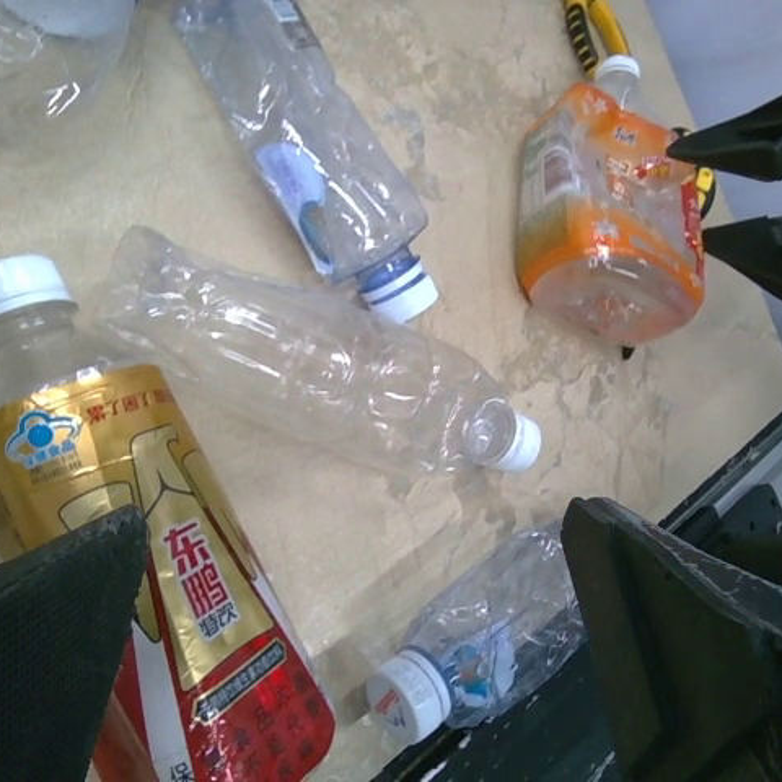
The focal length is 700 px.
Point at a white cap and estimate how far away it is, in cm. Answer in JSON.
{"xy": [17, 281], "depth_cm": 21.0}
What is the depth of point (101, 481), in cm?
19.3
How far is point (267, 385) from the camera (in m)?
0.248
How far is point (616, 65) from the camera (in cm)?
48.1
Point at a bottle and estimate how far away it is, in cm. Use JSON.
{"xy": [334, 375], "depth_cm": 25.9}
